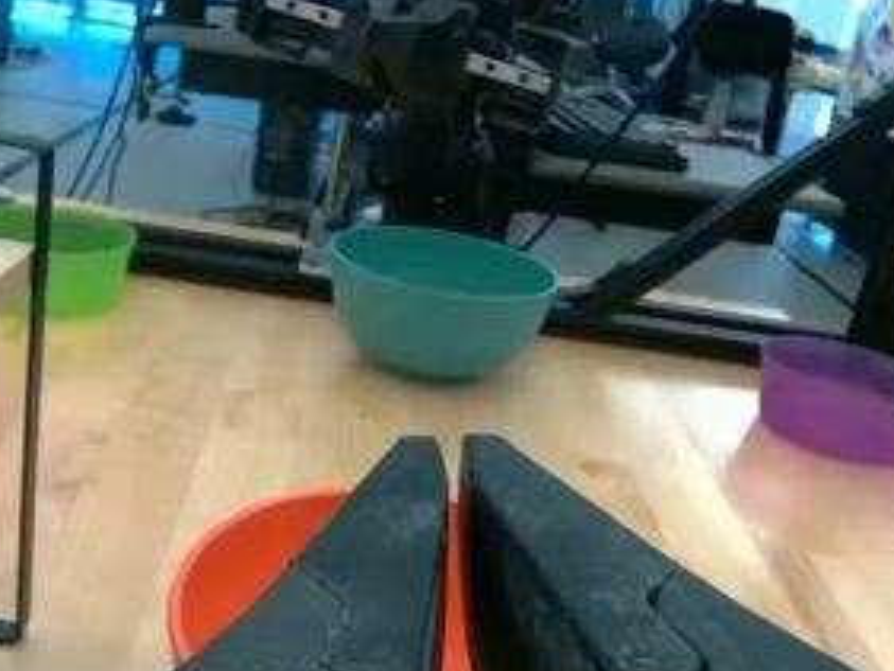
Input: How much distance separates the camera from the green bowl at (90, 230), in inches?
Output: 28.6 inches.
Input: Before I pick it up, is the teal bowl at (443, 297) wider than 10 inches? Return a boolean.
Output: False
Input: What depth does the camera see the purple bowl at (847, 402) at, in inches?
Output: That's 24.7 inches.
